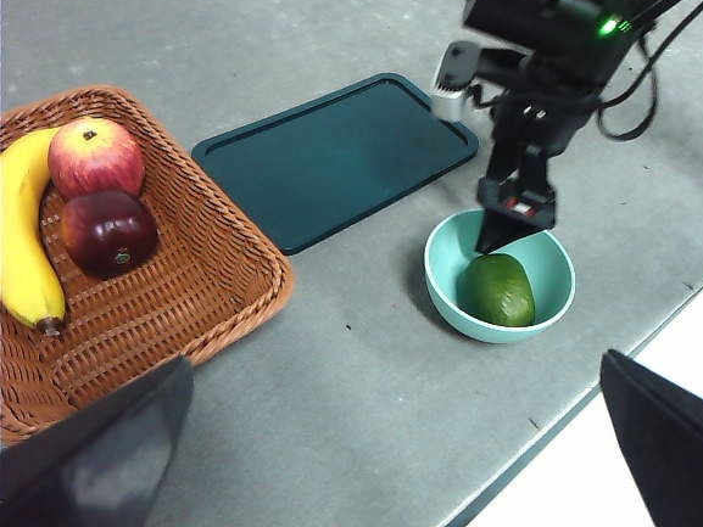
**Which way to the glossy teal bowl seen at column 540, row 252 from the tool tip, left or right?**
right

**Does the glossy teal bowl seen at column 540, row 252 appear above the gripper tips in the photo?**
yes

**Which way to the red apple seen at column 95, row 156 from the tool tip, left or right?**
left

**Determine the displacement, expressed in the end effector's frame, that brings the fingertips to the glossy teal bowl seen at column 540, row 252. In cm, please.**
11.8 cm to the right; 10.7 cm down; 32.8 cm forward

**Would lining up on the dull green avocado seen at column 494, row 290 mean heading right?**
yes

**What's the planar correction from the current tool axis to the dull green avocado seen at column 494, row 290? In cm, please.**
7.4 cm to the right; 12.4 cm down

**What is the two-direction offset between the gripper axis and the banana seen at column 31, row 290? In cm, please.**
25.1 cm to the left; 9.6 cm down

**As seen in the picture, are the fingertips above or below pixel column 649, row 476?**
above

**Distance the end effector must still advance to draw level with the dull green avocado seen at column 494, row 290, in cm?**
29.1 cm

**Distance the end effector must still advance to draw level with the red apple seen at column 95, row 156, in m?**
0.317 m

